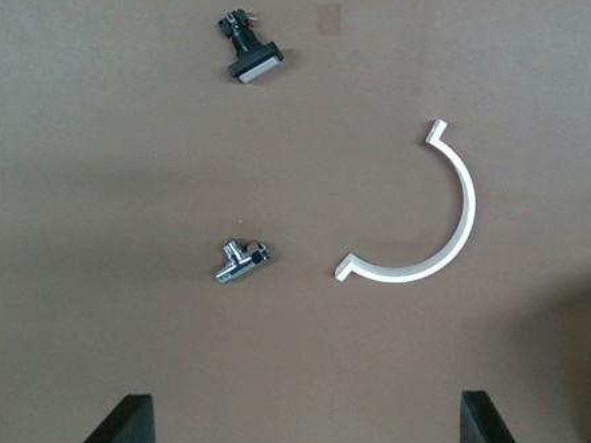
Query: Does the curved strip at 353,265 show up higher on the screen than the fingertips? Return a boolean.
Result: True
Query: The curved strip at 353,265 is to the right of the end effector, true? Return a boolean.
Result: True
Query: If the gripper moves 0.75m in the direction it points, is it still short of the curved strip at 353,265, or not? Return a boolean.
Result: False
